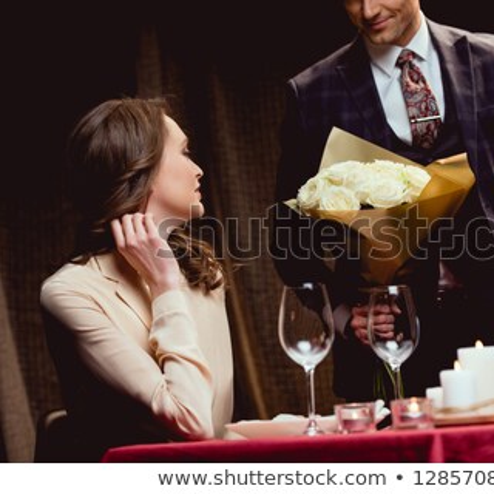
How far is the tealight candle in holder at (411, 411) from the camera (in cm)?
324.7
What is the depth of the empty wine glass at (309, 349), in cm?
345.4
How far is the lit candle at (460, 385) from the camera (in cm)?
329.7
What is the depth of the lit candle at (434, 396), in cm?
339.4
